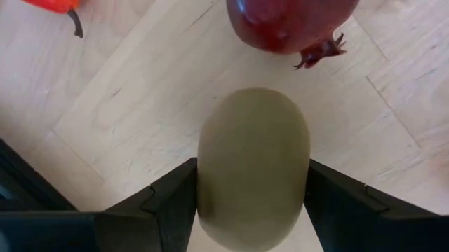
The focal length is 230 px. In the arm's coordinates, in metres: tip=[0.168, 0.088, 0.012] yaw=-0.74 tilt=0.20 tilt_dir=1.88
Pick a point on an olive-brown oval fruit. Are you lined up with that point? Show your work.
Olive-brown oval fruit: pixel (252, 164)
Where the gripper would land: (247, 166)
Offset right in the picture: about 0.003 m
Offset up in the picture: about 0.012 m
Picture right, in the arm's axes = (cos(yaw), sin(yaw)) = (cos(-0.74), sin(-0.74)) = (0.738, -0.674)
Picture up, in the arm's axes = (-sin(yaw), cos(yaw)) = (0.674, 0.738)
Move = offset right * picture right + offset up * picture up = 0.003 * (0.738, -0.674) + 0.012 * (0.674, 0.738) = (0.010, 0.007) m
New position = tip + move = (0.168, 0.088) + (0.010, 0.007) = (0.178, 0.095) m
Distance to move = sqrt(0.010^2 + 0.007^2) = 0.012 m
Lined up (within 0.02 m)? 0.012 < 0.02, so yes
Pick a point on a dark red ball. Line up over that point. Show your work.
Dark red ball: pixel (291, 24)
Where the gripper would land: (247, 166)
Offset right in the picture: about 0.014 m
Offset up in the picture: about 0.059 m
Picture right, in the arm's axes = (cos(yaw), sin(yaw)) = (cos(-0.74), sin(-0.74)) = (0.738, -0.674)
Picture up, in the arm's axes = (-sin(yaw), cos(yaw)) = (0.674, 0.738)
Move = offset right * picture right + offset up * picture up = 0.014 * (0.738, -0.674) + 0.059 * (0.674, 0.738) = (0.050, 0.034) m
New position = tip + move = (0.168, 0.088) + (0.050, 0.034) = (0.218, 0.122) m
Distance to move = sqrt(0.050^2 + 0.034^2) = 0.060 m
Lined up already (within 0.02 m)? 0.060 >= 0.02, so no
